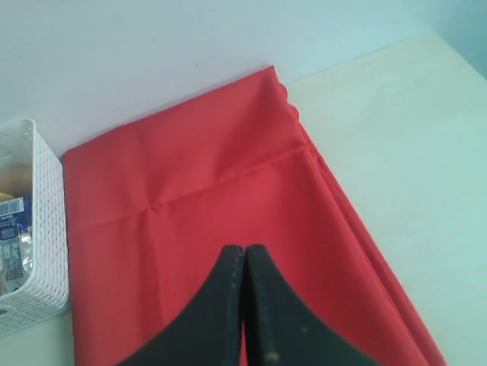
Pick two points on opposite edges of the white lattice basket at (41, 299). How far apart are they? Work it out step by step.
Actual span ≈ 21.7 cm
Edges: (34, 123), (34, 323)
Span in pixels = 323 - 123 = 200 px
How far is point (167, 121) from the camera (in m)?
0.48
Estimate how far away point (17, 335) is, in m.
0.39
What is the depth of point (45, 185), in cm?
41.4
